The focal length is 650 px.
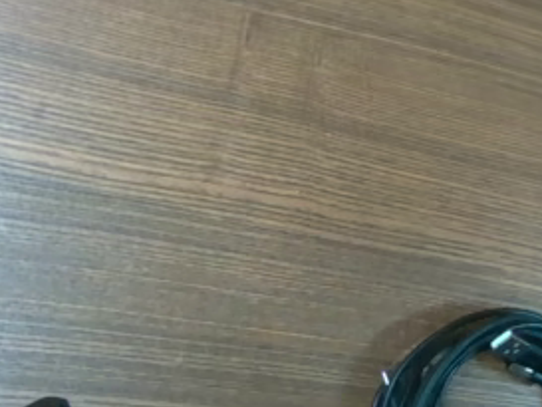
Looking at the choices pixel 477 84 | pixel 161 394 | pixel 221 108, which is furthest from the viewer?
pixel 477 84

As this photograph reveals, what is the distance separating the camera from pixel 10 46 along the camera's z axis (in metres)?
0.297

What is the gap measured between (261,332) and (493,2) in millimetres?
220

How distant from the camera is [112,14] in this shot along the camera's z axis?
1.009 feet

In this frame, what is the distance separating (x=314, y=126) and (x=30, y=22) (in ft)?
0.432

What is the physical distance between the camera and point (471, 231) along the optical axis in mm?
313

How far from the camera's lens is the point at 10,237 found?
0.279 meters

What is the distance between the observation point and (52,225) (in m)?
0.283

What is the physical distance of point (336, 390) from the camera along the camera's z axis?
28.5cm

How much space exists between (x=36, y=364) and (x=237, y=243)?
9.2cm

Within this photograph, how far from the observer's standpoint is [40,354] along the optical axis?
0.888 feet

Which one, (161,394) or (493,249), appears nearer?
(161,394)

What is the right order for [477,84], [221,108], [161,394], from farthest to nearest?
[477,84] > [221,108] > [161,394]

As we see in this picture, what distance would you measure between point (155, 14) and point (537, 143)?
0.668 feet

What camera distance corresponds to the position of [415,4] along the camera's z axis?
0.336 metres

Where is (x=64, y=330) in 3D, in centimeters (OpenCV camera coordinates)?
(-8.1, 5.1, 27.4)

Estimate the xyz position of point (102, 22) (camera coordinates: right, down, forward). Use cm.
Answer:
(-7.4, -8.1, 30.6)

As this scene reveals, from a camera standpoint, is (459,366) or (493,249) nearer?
(459,366)

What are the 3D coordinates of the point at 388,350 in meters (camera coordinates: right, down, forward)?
(0.055, 0.068, 0.293)

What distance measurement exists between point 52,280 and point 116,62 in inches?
3.92

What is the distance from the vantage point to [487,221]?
12.43 inches

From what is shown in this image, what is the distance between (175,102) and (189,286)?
0.275ft

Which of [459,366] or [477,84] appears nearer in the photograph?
[459,366]
